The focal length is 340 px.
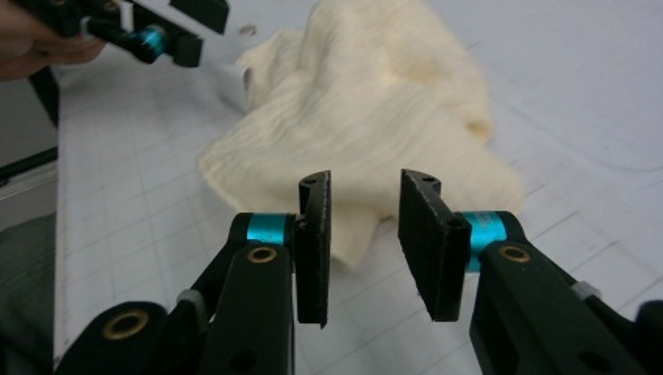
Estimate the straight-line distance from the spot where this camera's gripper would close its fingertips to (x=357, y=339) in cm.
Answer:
6.2

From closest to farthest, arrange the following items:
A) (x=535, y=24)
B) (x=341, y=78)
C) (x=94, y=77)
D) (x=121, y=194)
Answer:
1. (x=341, y=78)
2. (x=121, y=194)
3. (x=535, y=24)
4. (x=94, y=77)

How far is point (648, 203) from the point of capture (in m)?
0.160

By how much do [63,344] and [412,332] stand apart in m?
0.155

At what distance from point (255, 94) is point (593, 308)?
0.200 metres

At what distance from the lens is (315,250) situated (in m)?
0.072

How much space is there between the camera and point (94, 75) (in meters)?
0.299

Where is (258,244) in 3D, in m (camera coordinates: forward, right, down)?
(0.071, -0.015, 0.012)

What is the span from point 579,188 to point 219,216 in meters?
0.187

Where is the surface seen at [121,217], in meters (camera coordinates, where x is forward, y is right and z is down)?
(0.194, -0.120, 0.018)

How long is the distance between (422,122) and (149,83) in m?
0.235

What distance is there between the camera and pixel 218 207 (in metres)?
0.190

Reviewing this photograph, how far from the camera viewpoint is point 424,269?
0.085 m

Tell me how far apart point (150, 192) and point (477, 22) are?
27.5 centimetres

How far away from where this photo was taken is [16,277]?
10.17 inches

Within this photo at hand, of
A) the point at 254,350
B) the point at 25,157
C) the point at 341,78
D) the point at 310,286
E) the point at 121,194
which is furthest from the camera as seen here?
the point at 25,157

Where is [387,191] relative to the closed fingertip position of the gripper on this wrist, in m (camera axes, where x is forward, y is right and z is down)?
(0.033, 0.015, -0.005)

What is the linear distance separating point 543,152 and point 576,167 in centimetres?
1.7

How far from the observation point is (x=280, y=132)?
0.533ft

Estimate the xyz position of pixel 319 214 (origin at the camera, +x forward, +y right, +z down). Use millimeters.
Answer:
(77, -3, 6)

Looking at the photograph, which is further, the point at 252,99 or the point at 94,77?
the point at 94,77

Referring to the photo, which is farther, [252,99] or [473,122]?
[252,99]

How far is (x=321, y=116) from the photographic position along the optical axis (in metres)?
0.164

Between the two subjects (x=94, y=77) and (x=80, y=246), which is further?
(x=94, y=77)

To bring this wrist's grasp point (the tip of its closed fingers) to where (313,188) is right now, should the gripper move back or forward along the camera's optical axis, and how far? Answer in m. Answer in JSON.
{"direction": "back", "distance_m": 0.024}

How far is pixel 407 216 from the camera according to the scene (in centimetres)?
9.9

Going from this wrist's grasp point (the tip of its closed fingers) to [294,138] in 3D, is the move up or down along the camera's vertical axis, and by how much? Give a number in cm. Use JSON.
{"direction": "up", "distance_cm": 2.8}
